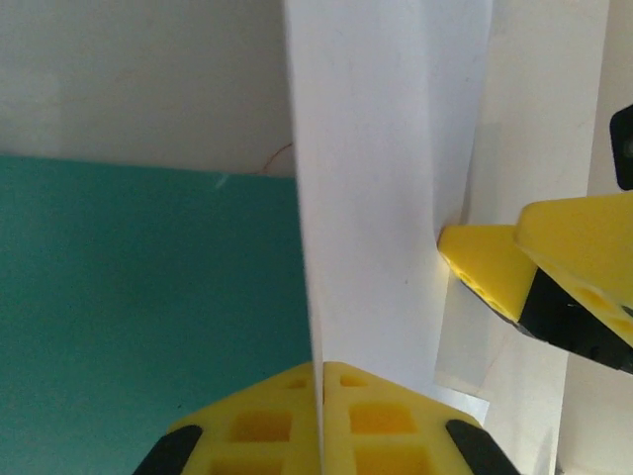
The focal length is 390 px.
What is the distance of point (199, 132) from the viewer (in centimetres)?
11.1

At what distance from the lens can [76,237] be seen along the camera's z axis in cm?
9.3

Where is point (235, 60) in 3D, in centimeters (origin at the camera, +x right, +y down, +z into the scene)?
(-2.4, -5.2, 11.5)

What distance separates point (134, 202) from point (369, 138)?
3.78 inches

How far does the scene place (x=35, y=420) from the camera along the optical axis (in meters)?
0.092

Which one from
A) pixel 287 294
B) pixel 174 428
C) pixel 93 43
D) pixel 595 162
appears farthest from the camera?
pixel 595 162

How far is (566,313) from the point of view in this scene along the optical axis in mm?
202

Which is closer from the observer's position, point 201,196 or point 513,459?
point 201,196

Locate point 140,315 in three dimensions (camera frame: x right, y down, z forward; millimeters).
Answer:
(-48, 21, 106)

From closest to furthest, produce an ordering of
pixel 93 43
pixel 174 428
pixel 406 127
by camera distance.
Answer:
1. pixel 174 428
2. pixel 93 43
3. pixel 406 127

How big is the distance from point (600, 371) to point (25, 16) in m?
0.631

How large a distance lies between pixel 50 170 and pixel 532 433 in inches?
19.45

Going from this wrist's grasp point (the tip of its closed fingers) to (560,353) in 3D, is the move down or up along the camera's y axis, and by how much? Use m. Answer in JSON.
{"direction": "down", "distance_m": 0.102}

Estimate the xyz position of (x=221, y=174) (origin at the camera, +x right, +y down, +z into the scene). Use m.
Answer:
(-0.029, -0.019, 0.117)

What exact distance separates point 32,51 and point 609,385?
63.9cm

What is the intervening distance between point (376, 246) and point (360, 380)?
3.86 inches

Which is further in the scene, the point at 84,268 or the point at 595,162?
the point at 595,162

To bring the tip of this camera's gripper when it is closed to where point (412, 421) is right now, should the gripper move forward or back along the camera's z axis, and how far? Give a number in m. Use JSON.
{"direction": "back", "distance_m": 0.028}

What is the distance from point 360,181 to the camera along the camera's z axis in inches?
6.27

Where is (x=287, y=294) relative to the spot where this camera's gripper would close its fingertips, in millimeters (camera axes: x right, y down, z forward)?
(-12, -14, 47)

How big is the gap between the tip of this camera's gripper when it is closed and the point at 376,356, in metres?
0.098

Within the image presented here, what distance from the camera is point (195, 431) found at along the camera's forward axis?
0.062 meters

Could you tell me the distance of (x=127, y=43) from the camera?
0.095 m

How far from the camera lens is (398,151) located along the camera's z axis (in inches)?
6.89

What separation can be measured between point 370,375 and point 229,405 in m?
0.030

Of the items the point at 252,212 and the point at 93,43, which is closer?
the point at 93,43

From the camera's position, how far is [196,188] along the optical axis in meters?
0.112
